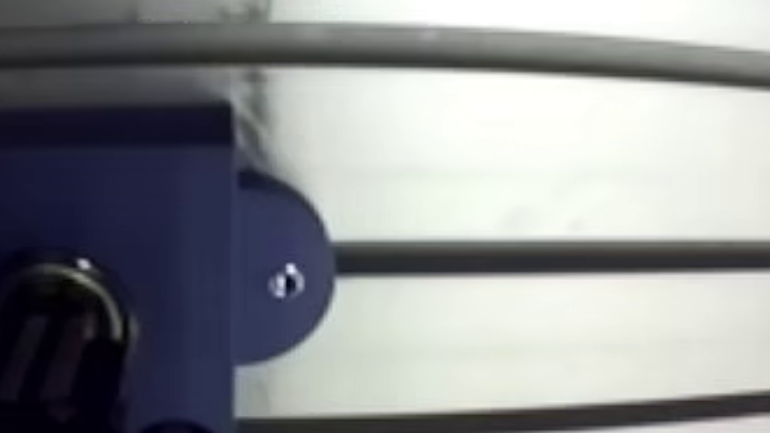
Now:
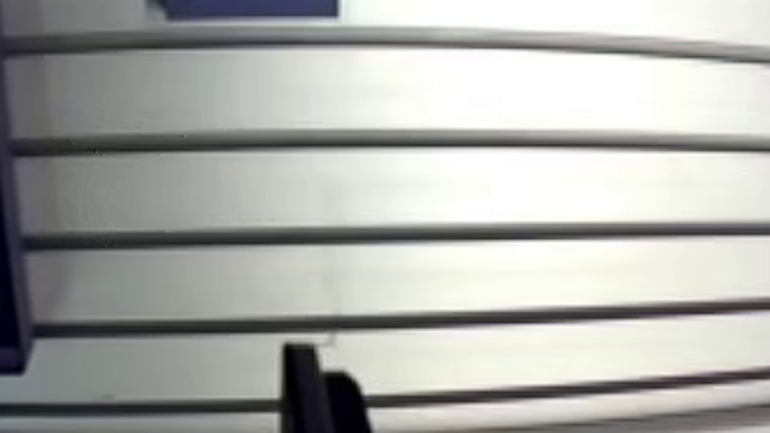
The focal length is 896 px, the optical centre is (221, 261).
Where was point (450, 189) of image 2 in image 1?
out of view
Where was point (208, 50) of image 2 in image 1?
out of view
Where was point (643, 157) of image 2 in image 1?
out of view
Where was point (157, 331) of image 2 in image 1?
out of view
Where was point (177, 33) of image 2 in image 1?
out of view
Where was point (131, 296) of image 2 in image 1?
out of view
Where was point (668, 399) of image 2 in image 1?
out of view
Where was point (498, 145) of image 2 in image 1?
out of view
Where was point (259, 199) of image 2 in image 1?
out of view
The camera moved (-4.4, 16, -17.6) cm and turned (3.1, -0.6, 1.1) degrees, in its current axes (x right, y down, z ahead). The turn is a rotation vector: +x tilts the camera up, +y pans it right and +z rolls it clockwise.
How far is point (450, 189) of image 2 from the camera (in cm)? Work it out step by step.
In image 1: out of view, so can't triangulate
Depth by eye ~ 43.4 cm
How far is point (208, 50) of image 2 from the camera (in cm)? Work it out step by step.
In image 1: out of view, so can't triangulate
Depth by eye ~ 40.4 cm
